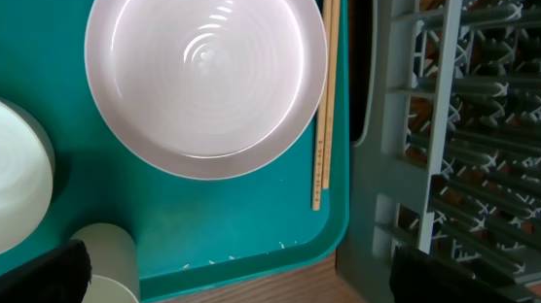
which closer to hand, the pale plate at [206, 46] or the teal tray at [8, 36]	The pale plate.
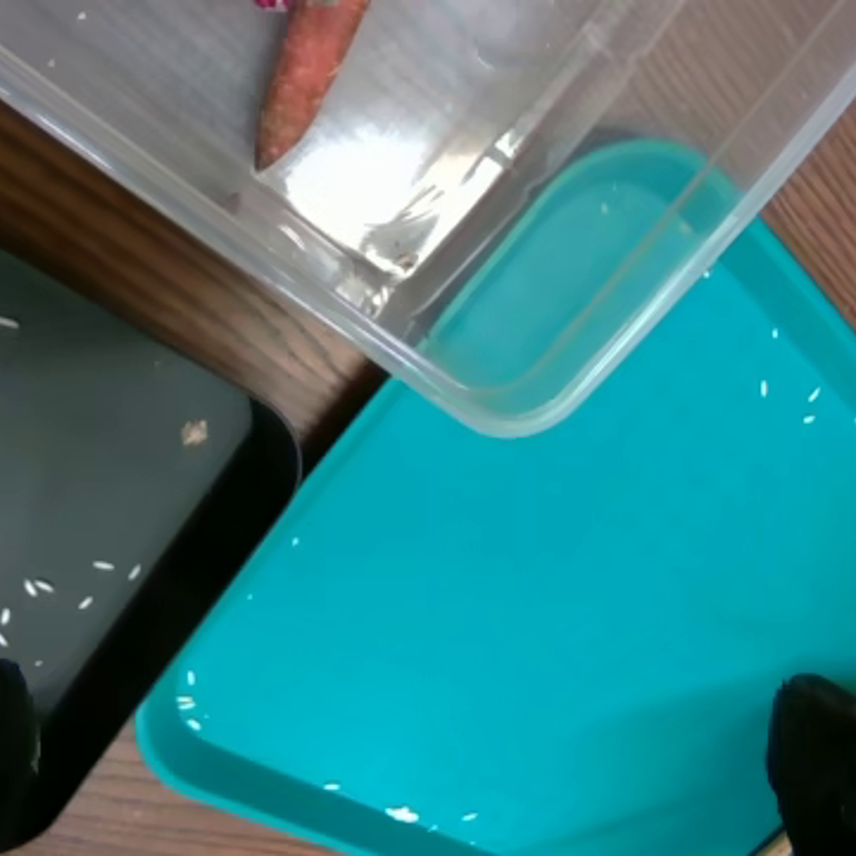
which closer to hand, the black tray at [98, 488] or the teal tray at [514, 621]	The black tray.
